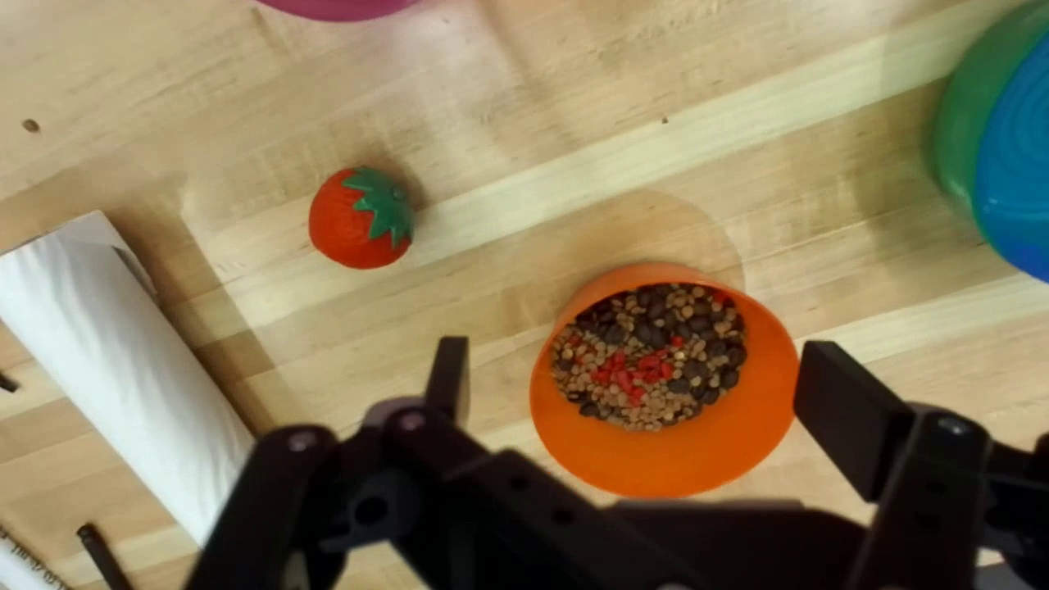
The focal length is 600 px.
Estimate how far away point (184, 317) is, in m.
0.316
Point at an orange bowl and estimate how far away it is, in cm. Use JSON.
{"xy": [680, 461], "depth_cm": 31.0}
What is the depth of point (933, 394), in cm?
31.8
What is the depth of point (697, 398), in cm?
31.3
